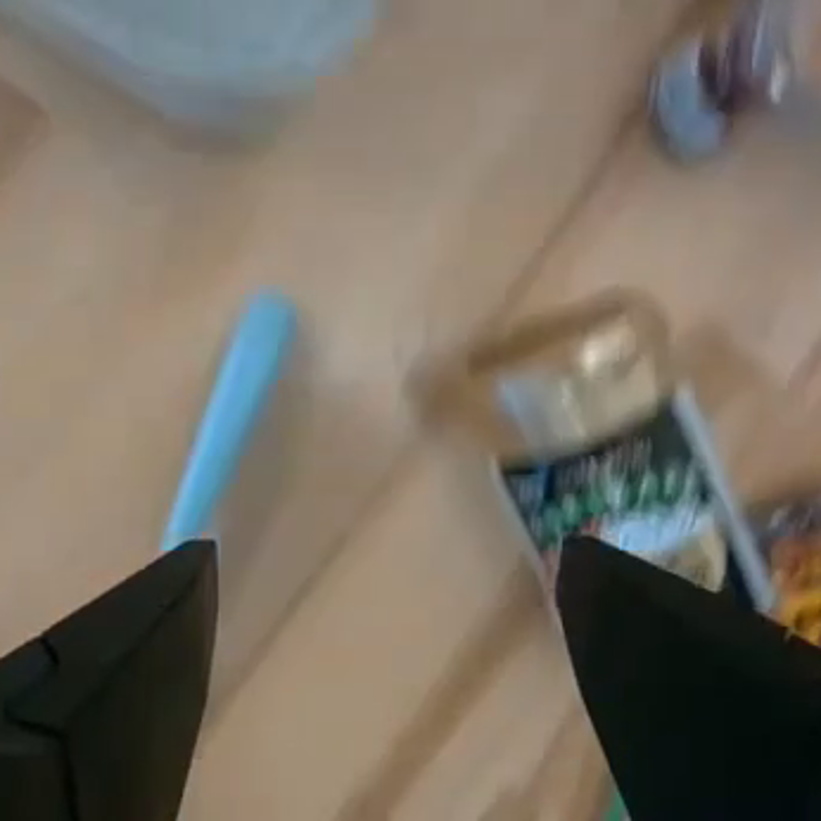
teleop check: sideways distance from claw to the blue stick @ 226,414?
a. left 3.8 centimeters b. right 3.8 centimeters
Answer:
a
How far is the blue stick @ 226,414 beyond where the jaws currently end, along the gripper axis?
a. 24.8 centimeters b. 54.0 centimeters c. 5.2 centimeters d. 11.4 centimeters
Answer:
d
